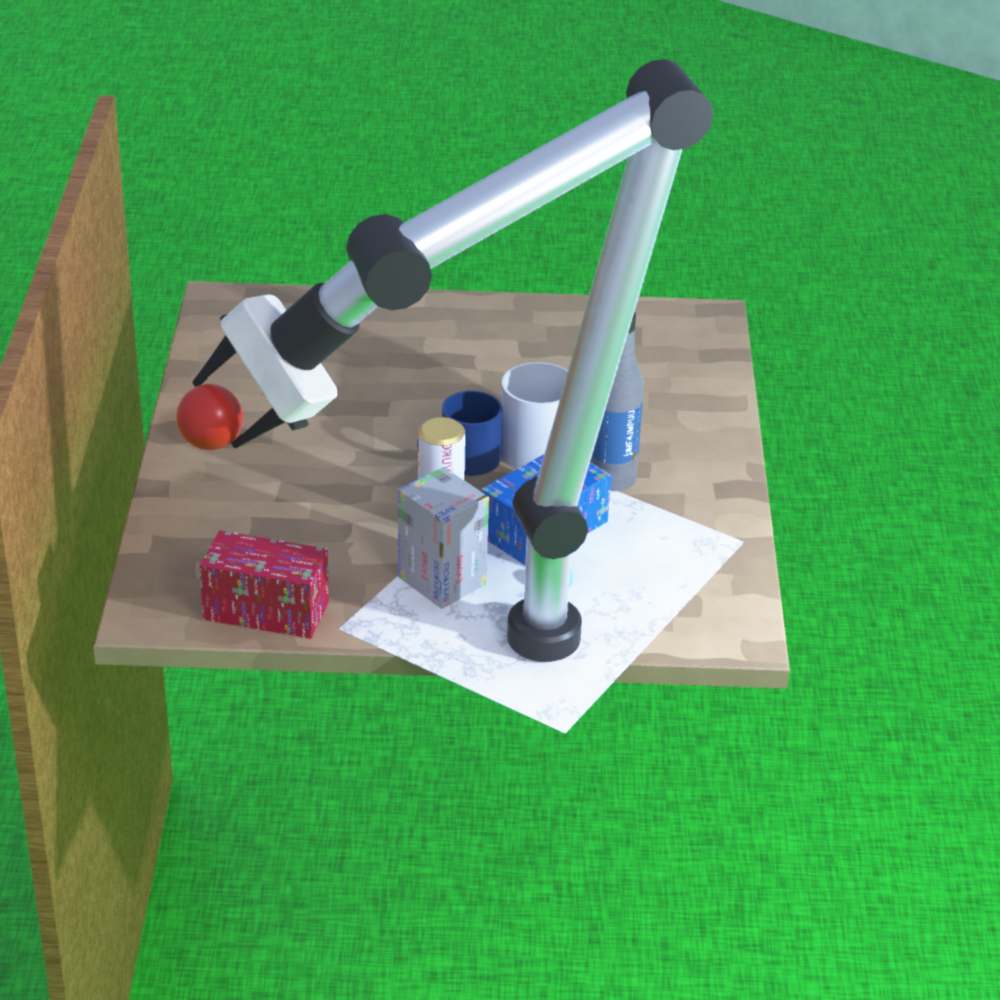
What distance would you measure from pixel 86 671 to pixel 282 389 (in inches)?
35.00

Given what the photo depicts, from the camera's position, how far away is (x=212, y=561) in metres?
2.44

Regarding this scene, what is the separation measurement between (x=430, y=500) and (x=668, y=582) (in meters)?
0.30

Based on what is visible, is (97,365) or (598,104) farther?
(598,104)

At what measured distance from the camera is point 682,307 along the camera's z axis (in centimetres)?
302.2

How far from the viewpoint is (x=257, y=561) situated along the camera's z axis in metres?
2.44

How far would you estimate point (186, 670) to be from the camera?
3.83 m

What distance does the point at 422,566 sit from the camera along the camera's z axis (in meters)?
2.49

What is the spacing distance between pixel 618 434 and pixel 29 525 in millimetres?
687

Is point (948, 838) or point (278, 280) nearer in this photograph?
point (948, 838)

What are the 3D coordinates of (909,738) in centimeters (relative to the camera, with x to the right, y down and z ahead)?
(68.4, 39.9, 374.3)

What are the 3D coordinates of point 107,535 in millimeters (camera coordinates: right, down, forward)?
(-517, 47, 2951)

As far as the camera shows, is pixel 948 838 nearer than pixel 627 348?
No

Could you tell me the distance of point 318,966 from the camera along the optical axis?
130.48 inches

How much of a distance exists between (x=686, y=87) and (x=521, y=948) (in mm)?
1667

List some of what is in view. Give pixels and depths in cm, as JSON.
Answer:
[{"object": "mug", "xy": [529, 410], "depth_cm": 265.8}]

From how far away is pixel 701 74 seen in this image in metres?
5.70

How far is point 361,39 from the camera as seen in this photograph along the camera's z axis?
19.074 ft
